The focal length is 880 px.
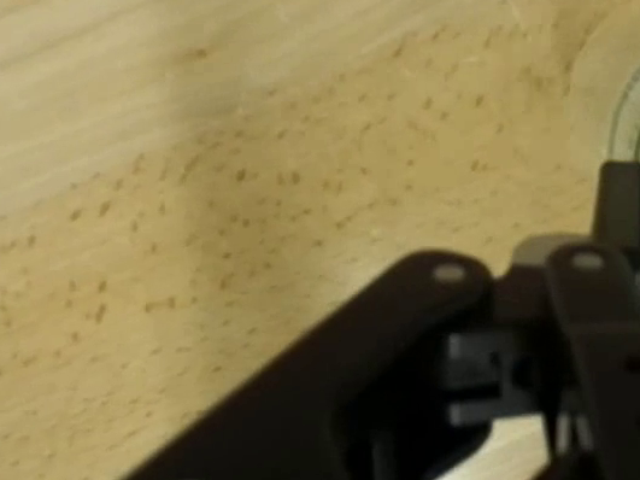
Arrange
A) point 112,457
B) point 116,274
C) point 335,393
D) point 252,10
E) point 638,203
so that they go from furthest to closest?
point 112,457 > point 116,274 > point 252,10 > point 638,203 > point 335,393

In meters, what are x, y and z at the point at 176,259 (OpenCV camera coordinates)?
(-0.037, 0.005, 0.250)

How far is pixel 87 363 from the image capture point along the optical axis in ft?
0.865

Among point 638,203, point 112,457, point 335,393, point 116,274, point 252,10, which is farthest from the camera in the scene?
point 112,457

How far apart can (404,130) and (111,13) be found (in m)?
0.076

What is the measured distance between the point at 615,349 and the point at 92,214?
0.570 feet

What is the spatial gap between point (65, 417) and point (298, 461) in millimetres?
191

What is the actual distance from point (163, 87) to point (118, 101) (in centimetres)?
1.2

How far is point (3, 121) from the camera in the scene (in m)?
0.235

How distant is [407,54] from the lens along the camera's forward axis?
0.737 feet

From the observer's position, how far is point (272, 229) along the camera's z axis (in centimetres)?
24.6

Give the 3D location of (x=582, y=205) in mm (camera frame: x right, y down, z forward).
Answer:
(74, -9, 240)

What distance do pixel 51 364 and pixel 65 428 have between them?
0.021 m

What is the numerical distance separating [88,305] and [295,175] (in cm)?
6.7

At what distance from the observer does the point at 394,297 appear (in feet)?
0.404

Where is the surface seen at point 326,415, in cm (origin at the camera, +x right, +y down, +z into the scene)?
(0.1, 1.9, 10.0)

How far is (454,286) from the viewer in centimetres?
12.5

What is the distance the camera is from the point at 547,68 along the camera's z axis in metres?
0.225

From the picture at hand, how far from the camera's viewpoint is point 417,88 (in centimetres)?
22.8

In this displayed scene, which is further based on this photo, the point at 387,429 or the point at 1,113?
the point at 1,113

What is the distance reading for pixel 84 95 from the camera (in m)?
0.232

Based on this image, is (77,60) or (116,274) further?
(116,274)

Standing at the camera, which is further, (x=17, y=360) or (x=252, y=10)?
(x=17, y=360)
